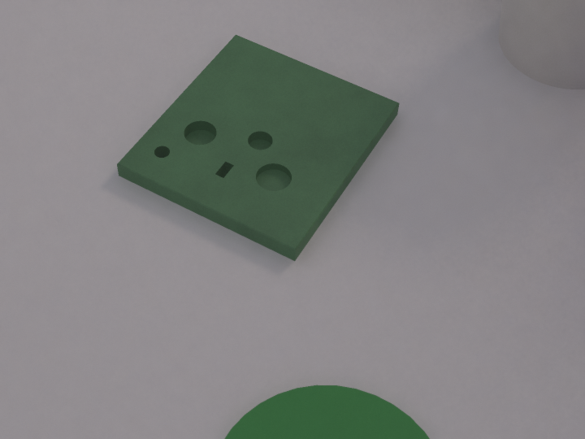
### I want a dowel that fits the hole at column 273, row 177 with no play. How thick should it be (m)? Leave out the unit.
0.017

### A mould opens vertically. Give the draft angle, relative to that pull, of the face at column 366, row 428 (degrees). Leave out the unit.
90

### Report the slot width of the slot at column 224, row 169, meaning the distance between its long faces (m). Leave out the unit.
0.005

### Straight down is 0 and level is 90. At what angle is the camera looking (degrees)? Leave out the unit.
38

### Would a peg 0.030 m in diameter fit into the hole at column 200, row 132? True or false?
false

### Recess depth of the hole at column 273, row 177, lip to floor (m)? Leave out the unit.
0.004

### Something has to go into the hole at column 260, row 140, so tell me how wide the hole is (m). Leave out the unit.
0.012

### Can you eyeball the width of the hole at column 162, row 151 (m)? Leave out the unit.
0.008

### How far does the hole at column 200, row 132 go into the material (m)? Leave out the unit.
0.007

